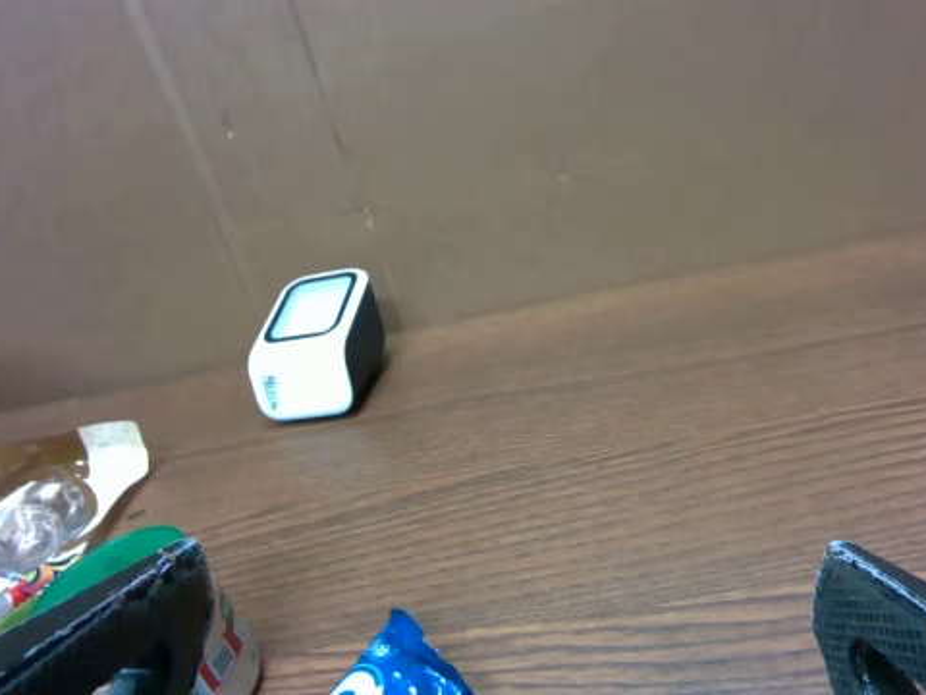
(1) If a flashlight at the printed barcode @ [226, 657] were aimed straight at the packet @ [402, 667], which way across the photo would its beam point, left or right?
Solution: Right
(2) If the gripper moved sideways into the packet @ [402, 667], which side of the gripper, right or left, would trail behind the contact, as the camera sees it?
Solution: Right
